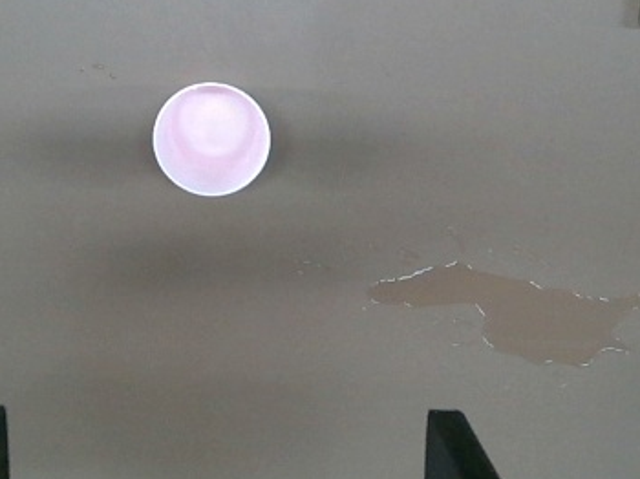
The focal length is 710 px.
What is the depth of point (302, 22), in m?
0.535
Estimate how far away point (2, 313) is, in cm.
56.8
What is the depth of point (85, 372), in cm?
58.3
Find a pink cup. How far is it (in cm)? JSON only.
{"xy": [213, 136], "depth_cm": 53.7}
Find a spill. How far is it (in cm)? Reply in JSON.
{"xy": [538, 324], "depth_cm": 59.8}
